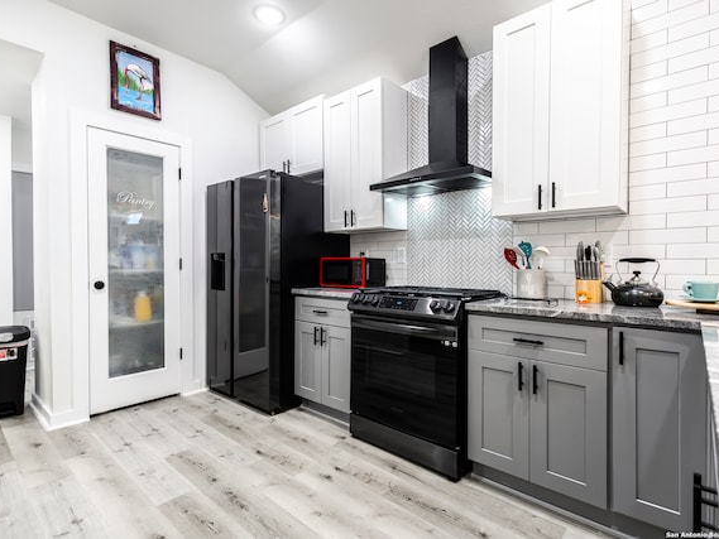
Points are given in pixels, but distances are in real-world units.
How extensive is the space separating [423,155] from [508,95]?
0.95m

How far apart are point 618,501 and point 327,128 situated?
3.07m

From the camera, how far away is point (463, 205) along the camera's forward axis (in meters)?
2.90

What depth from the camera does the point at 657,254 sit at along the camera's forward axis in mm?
2092

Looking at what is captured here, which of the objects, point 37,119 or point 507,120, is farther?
point 37,119

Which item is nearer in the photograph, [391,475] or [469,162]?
[391,475]

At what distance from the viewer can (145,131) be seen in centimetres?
332

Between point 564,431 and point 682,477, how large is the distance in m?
0.43

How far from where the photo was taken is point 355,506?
1.91 metres

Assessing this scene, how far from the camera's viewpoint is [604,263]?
2.25 metres

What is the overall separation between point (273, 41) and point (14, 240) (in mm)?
3679

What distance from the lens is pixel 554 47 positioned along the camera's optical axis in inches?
83.2

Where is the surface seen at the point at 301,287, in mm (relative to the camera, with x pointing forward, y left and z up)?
(3247, 464, -142)

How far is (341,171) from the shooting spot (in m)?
3.29

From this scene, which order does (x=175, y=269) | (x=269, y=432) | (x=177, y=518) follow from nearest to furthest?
(x=177, y=518) < (x=269, y=432) < (x=175, y=269)

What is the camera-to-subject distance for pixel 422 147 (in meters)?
3.17

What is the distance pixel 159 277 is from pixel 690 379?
3.53 m

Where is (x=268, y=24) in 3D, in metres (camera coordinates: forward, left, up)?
(3.13, 0.70, 1.90)

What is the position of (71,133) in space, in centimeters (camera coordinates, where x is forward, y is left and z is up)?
(294, 206, 98)

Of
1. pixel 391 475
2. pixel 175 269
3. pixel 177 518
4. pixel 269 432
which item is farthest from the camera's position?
pixel 175 269

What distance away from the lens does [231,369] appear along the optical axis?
339 centimetres

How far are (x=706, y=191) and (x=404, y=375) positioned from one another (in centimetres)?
182

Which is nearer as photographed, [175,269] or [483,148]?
[483,148]
